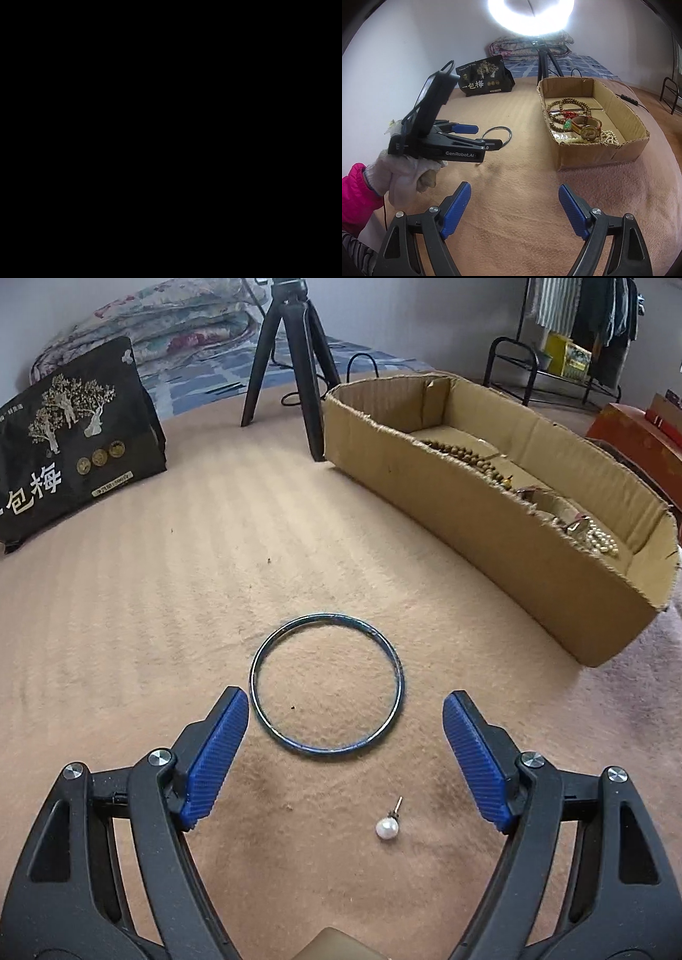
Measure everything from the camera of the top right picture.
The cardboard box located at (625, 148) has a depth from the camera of 12.7 centimetres.
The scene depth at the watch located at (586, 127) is 19.2 centimetres.
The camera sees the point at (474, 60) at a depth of 86.6 centimetres.
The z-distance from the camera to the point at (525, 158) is 22.2 centimetres.
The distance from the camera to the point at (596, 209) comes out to 6.5 centimetres.
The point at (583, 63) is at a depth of 75.9 centimetres.
